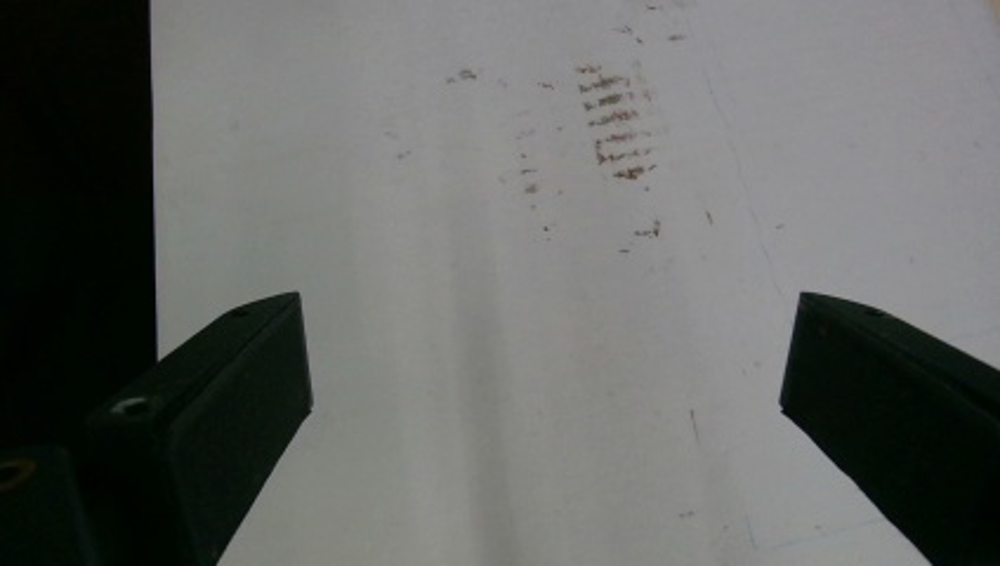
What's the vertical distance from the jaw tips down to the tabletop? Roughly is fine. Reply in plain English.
To bring its tips level with the tabletop, the hand must descend 0.13 m.
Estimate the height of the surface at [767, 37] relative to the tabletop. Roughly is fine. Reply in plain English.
The surface at [767, 37] is 0.00 m above the tabletop.
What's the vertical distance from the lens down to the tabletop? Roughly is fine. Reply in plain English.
The camera is 0.24 m above the tabletop.
